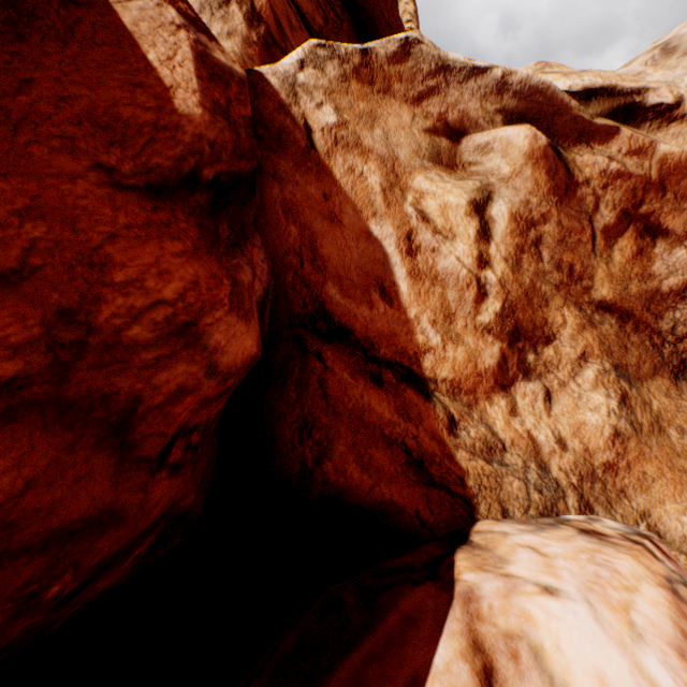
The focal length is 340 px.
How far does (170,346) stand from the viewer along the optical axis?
2.62 m

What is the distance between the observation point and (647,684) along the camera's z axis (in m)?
3.15

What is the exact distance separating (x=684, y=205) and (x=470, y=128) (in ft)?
14.5

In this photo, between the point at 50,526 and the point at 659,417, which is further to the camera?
the point at 659,417

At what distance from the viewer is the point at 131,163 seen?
2.72 meters

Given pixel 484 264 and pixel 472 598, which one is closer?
pixel 472 598

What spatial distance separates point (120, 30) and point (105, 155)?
121cm

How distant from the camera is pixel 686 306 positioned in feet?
23.0

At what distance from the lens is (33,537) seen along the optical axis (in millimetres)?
2352

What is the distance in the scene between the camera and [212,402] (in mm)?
3334

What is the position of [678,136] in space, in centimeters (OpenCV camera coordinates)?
(634, -391, 649)

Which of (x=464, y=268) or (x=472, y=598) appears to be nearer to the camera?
(x=472, y=598)

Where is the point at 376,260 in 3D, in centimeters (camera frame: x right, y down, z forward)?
(58, -147, 609)

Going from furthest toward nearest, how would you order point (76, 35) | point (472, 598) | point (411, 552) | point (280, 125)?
point (280, 125) → point (411, 552) → point (472, 598) → point (76, 35)

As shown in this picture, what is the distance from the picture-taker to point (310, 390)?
17.3 ft

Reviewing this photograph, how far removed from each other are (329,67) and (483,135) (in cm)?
314

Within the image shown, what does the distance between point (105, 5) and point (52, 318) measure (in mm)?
2779

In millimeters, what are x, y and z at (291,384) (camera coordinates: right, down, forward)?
(-813, 646, 5367)

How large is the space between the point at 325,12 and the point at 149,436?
13.1 metres

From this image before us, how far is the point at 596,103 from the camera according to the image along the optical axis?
6.88 m

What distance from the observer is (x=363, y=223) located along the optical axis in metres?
6.09

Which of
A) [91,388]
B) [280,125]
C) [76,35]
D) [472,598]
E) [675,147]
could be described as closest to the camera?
[91,388]

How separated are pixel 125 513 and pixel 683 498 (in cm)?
902
